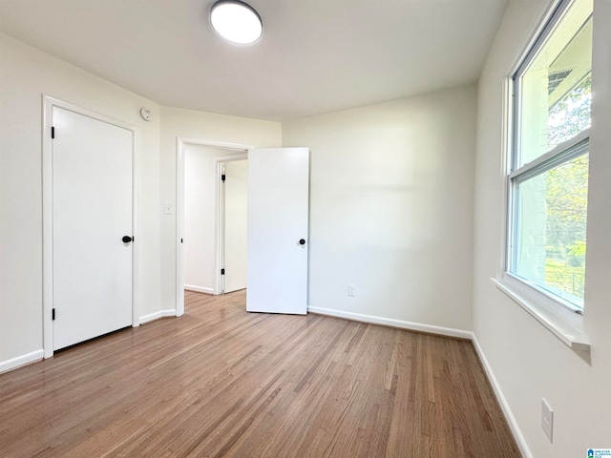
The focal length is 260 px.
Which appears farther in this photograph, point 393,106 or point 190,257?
point 190,257

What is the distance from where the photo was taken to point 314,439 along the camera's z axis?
130 cm

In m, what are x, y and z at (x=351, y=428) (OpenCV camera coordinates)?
(0.25, 1.07, 1.37)

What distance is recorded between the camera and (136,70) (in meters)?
2.19

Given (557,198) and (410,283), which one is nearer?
(557,198)

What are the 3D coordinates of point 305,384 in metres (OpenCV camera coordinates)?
(0.00, 1.06, 1.75)

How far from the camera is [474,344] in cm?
227

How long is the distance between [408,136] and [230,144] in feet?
6.70

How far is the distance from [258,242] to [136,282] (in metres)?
1.34

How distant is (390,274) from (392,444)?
166 cm

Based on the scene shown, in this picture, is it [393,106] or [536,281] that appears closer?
[536,281]

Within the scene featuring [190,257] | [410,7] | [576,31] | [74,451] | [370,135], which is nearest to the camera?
[576,31]

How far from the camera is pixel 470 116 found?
239 centimetres

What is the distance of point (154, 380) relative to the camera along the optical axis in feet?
5.81

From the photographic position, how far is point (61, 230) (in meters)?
2.13

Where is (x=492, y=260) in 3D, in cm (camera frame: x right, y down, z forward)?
(132, 22, 182)

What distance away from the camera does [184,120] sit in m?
2.97

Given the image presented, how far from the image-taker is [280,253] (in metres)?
3.14

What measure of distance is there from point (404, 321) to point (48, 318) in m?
3.17

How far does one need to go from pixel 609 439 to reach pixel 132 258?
3286mm

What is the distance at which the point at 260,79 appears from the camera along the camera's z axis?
7.61ft

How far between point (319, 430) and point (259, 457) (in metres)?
0.33

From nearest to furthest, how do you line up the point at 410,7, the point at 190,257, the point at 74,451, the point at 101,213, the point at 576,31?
the point at 576,31
the point at 74,451
the point at 410,7
the point at 101,213
the point at 190,257
